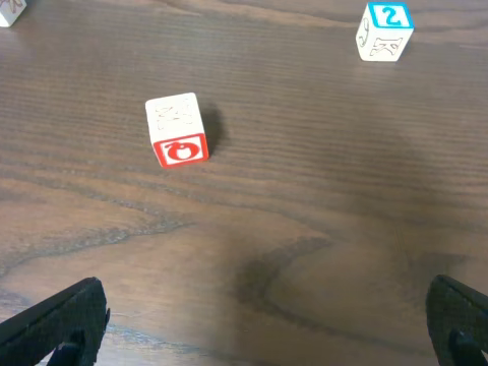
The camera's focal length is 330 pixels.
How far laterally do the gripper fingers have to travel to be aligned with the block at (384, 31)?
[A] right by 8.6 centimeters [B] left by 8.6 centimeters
[A]
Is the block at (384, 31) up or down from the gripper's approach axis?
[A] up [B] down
[A]
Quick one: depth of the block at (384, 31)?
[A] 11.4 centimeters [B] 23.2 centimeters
[B]
